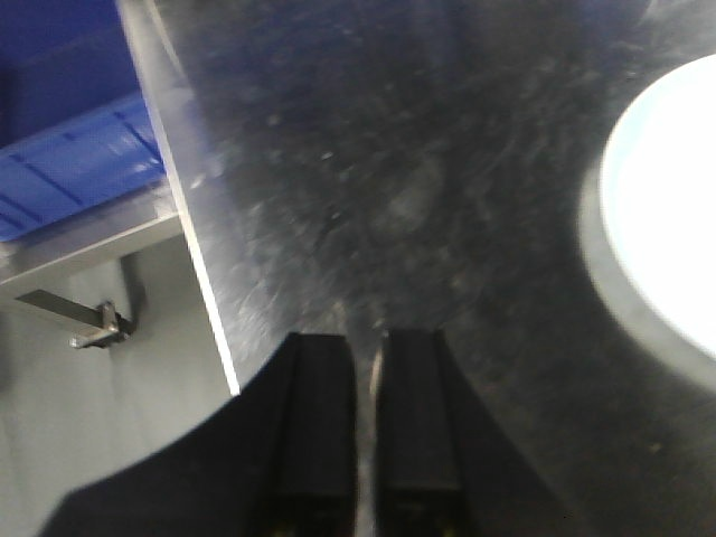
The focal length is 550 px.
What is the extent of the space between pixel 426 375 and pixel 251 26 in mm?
331

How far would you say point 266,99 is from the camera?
349 millimetres

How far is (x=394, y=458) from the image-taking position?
0.08 meters

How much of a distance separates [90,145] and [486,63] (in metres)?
0.54

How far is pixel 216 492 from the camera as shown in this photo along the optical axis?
65 millimetres

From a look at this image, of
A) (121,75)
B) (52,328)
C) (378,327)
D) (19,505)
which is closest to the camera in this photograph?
(378,327)

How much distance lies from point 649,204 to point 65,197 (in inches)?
28.53

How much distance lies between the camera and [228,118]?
348mm

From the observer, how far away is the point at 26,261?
79.0cm

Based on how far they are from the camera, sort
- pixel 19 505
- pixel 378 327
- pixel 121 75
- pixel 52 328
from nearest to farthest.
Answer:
pixel 378 327
pixel 121 75
pixel 19 505
pixel 52 328

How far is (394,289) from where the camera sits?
0.969 ft

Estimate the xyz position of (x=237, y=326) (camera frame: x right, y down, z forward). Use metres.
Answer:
(-0.057, 0.044, 0.299)

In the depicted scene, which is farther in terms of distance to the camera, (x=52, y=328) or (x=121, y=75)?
(x=52, y=328)

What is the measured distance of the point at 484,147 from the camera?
318mm

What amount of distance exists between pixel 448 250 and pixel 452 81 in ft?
0.36

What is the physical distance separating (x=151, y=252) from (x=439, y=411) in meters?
1.22

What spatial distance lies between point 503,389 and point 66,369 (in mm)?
1112

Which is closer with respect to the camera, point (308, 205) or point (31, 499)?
point (308, 205)

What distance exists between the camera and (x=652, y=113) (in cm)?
29.7

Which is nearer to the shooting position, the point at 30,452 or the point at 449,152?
the point at 449,152

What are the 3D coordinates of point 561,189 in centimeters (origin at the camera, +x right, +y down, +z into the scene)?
(11.8, -3.0, 30.3)

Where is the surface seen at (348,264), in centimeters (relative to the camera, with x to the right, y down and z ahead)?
(0.2, 1.1, 30.4)

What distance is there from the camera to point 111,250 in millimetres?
794
